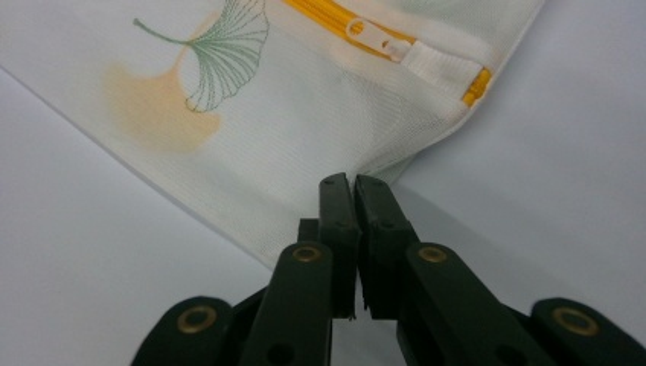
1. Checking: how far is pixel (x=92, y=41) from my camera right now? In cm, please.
approx. 15.6 centimetres
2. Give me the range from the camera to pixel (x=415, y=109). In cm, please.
approx. 11.8 centimetres
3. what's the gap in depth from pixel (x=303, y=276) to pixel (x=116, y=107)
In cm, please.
approx. 8.8 centimetres
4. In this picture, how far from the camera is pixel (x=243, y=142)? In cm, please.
approx. 13.5 centimetres
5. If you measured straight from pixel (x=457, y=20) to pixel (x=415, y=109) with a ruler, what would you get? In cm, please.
approx. 3.7 centimetres
